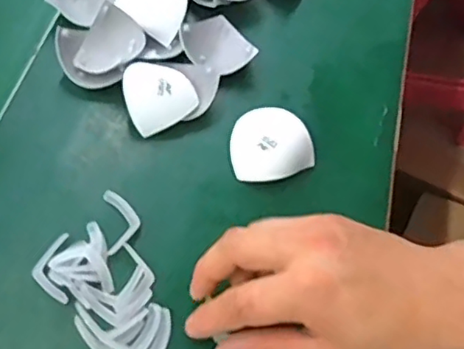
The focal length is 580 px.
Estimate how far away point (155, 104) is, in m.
0.443
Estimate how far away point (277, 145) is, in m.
0.425
